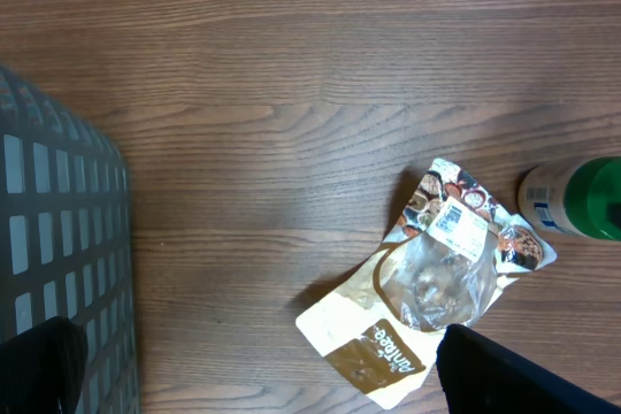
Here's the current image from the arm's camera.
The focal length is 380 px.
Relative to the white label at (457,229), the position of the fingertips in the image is lower.
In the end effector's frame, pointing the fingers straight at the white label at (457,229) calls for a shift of 17.1 cm to the right and 8.4 cm down.
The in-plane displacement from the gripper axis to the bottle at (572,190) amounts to 24.8 cm to the right and 4.3 cm down.
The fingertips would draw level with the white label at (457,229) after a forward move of 20.8 cm.
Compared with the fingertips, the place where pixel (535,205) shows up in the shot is higher.
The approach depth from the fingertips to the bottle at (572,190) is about 19.8 cm.
